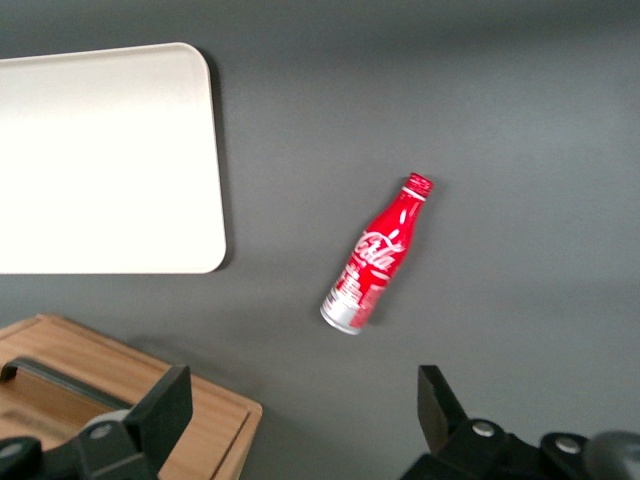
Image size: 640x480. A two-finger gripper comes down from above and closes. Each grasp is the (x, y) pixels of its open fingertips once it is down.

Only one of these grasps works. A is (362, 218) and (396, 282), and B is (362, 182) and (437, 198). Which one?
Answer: A

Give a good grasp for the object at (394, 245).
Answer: [[350, 236], [406, 267]]

